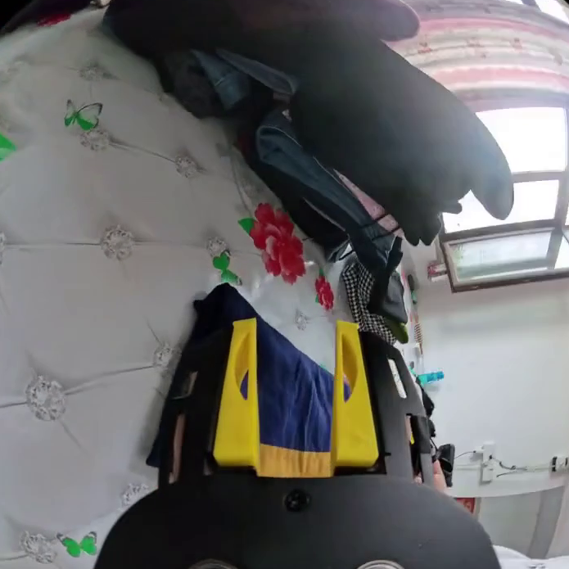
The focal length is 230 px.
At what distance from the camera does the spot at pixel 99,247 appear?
7.2 inches
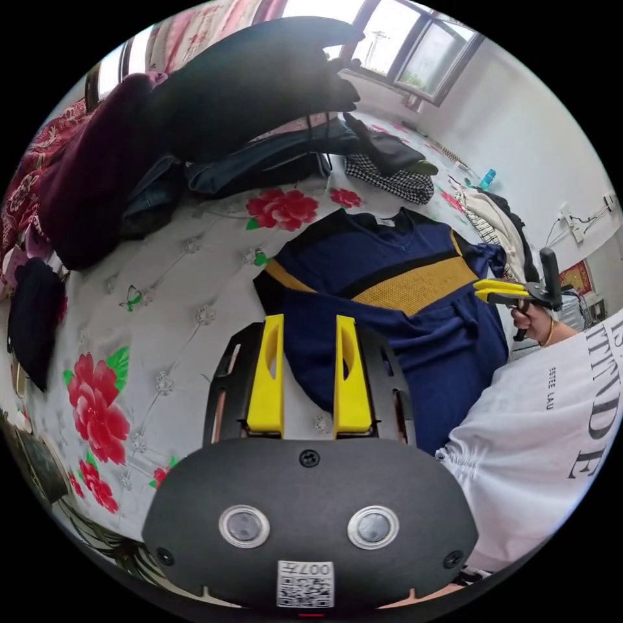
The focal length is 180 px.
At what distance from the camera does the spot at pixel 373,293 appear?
13.1 inches
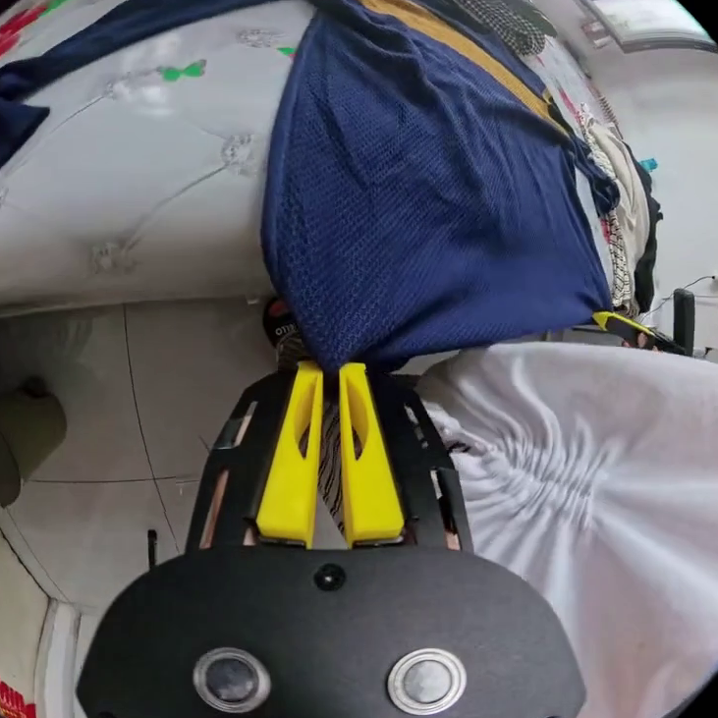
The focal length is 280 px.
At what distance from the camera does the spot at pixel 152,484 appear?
26.5 inches
